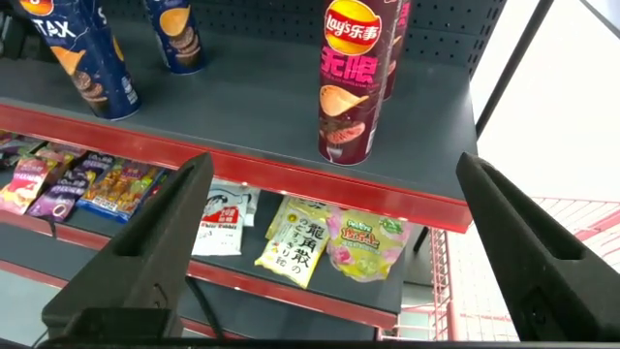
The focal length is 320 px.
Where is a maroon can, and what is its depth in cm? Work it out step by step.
Location: (354, 82)
Opposite edges: (320, 78), (388, 84)
Size in the image = sqrt((388 - 320)**2 + (84 - 78)**2) = 68 px
True size ~ 6.6 cm
Depth = focal length * true size / size in the image = 320 * 6.6 / 68 = 31.1 cm
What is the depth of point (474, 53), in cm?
52.1
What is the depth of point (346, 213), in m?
0.642
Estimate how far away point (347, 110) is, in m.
0.314
